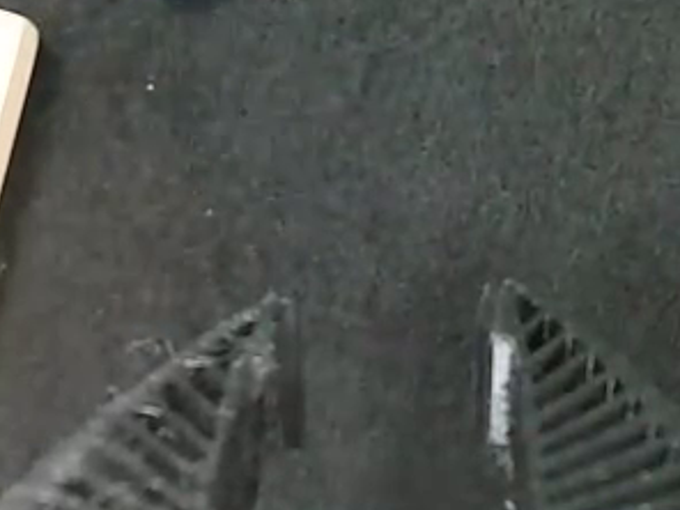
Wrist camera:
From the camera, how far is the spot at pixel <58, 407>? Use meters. 0.156 m.
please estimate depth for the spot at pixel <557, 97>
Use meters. 0.162 m.
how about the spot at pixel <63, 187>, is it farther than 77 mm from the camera Yes.
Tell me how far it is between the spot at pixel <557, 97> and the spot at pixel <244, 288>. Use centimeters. 5.7 cm.
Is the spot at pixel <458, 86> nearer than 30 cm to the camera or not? Yes.
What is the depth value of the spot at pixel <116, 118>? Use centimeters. 15.8 cm.
